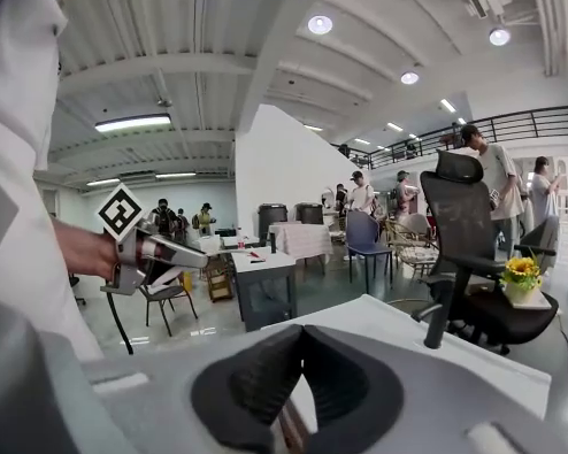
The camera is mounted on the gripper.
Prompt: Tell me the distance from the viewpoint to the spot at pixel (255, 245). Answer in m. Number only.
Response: 2.32

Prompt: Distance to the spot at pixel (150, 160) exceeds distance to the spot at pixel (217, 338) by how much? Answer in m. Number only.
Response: 2.75

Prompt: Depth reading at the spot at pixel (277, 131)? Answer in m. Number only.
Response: 3.89

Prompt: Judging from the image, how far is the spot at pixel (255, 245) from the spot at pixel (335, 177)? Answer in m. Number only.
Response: 3.35

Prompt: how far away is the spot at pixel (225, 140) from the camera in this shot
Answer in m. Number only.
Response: 3.37

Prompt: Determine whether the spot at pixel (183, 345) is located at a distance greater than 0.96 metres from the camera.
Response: yep

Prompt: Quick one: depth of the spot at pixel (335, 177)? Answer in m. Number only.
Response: 4.64

